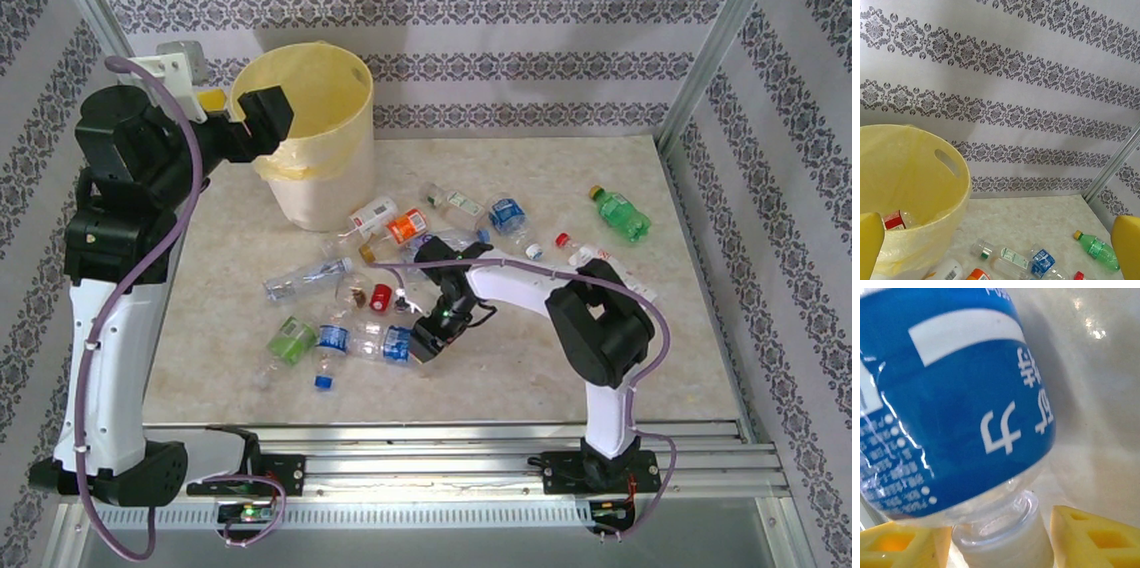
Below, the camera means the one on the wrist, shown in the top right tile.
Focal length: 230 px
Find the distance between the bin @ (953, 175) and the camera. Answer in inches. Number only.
19.9

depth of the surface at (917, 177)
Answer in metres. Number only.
0.559

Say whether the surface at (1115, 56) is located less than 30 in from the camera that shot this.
yes

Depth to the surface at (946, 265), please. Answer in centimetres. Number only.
52.1

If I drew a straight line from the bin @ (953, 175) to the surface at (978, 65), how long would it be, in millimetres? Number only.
255

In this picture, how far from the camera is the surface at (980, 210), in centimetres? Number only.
76.8

